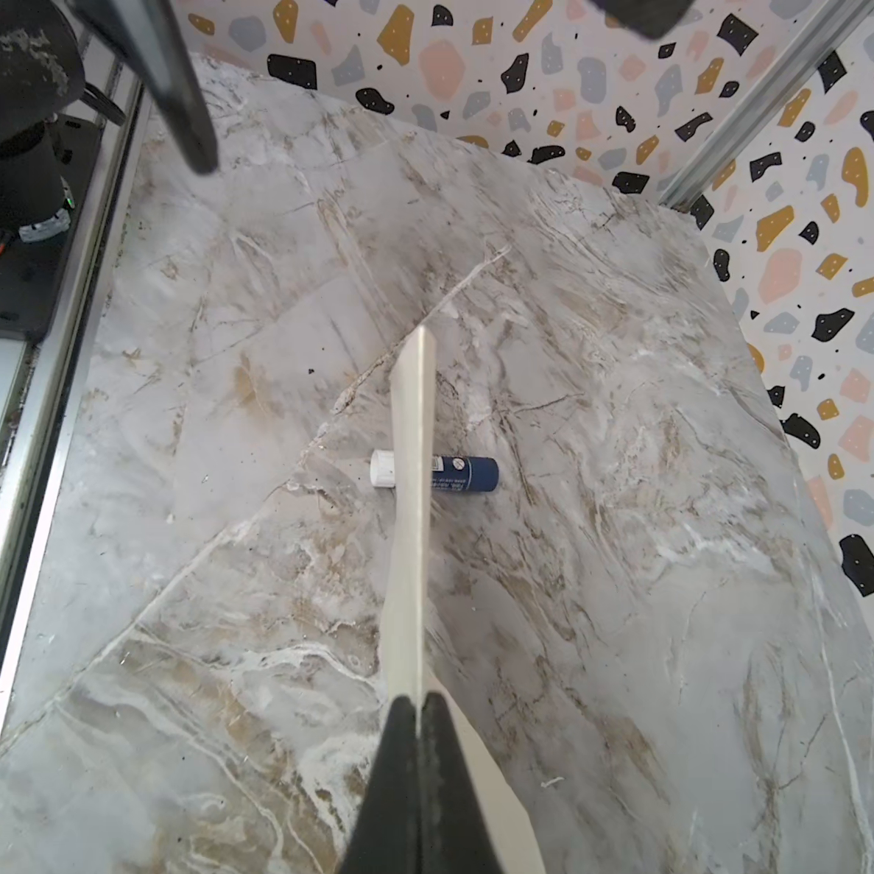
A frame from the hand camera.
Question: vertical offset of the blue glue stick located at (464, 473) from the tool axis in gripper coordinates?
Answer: 103 mm down

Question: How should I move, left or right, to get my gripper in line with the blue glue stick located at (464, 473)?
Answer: right

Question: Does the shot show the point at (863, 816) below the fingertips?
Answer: yes

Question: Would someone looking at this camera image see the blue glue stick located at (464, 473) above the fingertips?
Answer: yes

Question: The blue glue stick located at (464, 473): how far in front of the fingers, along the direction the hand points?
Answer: 258 mm

